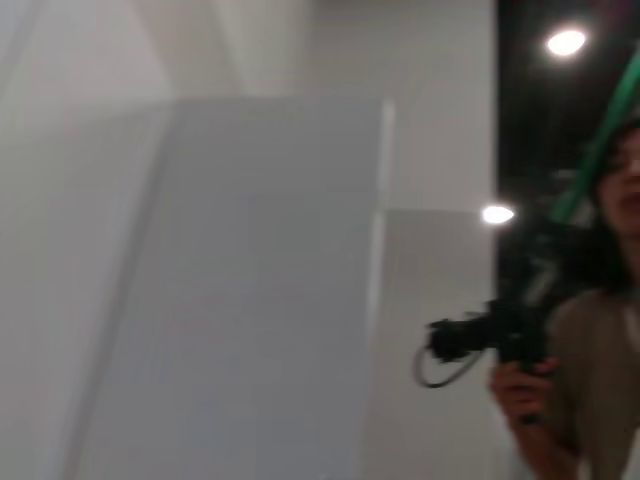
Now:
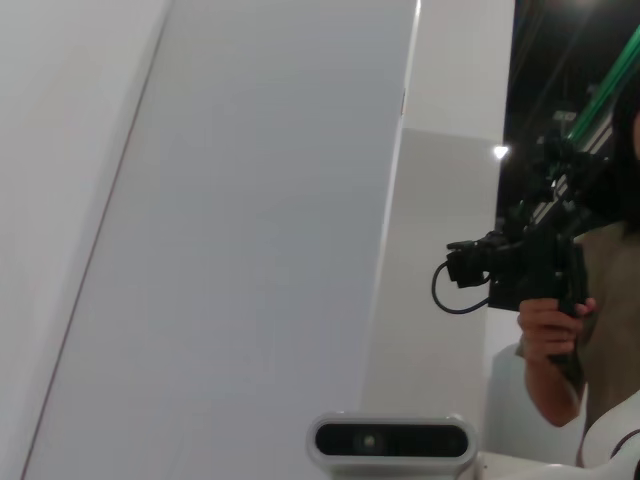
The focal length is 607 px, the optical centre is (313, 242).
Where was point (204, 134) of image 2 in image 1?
[200, 249]
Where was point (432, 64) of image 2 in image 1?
[416, 147]
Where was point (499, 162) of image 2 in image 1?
[490, 231]
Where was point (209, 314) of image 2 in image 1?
[216, 420]
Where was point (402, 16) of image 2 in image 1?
[370, 125]
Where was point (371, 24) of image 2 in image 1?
[343, 135]
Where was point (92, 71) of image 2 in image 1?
[95, 208]
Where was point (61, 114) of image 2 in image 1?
[69, 251]
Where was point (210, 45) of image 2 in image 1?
[201, 168]
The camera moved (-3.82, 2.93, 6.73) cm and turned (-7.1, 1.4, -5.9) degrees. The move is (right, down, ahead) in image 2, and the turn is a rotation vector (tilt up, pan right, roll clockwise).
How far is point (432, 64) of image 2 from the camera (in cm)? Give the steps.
In image 1: (416, 147)
Lens distortion: small
Without the rotation = (416, 147) rotated by (7.1, -1.4, 5.9) degrees = (417, 79)
Parallax in x = 417 - 432 = -15 px
Pixels from centre = 417 - 313 = 104 px
Depth = (focal length * move right - pixels from centre * move ahead) / parallax = (607 * (-3.82) - 104 * 6.73) / (-15) = (-2318.74 - 699.92) / (-15) = -3018.66 / (-15) = 201.2 cm
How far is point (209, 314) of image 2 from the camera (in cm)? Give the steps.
In image 1: (216, 420)
Lens distortion: small
Without the rotation = (216, 420) rotated by (7.1, -1.4, 5.9) degrees = (190, 330)
Parallax in x = 190 - 209 = -19 px
Pixels from centre = 190 - 313 = -123 px
Depth = (focal length * move right - pixels from centre * move ahead) / parallax = (607 * (-3.82) - (-123) * 6.73) / (-19) = (-2318.74 - (-827.79)) / (-19) = -1490.95 / (-19) = 78.5 cm
